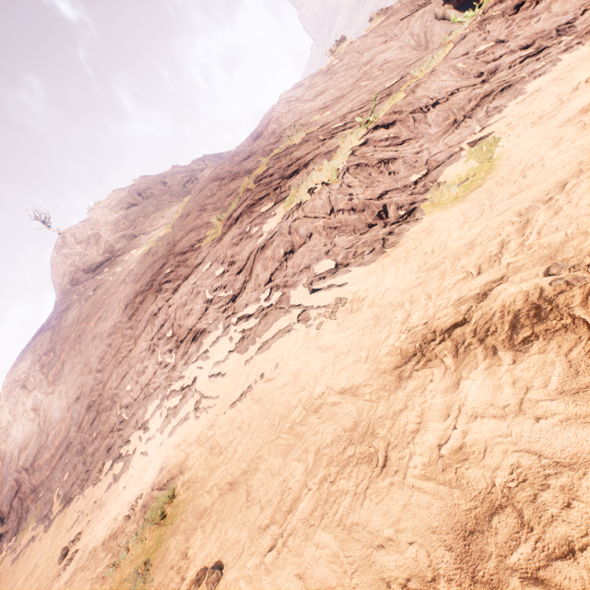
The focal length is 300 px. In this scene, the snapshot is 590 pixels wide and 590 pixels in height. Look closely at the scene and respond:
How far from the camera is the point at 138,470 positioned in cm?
673

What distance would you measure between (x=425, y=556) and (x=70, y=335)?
23462 mm

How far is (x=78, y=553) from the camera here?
20.7 ft

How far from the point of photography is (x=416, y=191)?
5809 millimetres

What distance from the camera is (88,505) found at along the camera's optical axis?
8641 mm

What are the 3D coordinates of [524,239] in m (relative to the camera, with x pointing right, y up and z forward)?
(2.06, 0.50, 2.65)

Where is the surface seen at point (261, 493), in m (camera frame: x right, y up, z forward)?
(-0.31, -1.80, 2.68)

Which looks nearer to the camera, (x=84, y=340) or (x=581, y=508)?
(x=581, y=508)

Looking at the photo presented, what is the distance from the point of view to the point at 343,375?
329 centimetres

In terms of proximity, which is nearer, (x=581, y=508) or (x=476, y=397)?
(x=581, y=508)

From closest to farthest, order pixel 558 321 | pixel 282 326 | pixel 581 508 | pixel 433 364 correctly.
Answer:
pixel 581 508, pixel 558 321, pixel 433 364, pixel 282 326

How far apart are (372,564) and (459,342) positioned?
150 centimetres

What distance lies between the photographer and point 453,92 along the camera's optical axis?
6.71m

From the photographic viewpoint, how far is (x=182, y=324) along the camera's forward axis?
9.98 meters

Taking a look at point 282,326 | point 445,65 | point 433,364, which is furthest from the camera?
point 445,65

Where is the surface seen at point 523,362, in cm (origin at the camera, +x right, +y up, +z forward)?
(126, -37, 163)

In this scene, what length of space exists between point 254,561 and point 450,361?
6.41ft

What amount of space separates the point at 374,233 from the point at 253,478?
4620 millimetres

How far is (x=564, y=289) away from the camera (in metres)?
1.81

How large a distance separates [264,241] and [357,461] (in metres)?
6.35

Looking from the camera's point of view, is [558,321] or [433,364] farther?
[433,364]

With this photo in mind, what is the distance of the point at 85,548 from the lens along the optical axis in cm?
632

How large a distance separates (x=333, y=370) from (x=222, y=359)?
3.55 meters
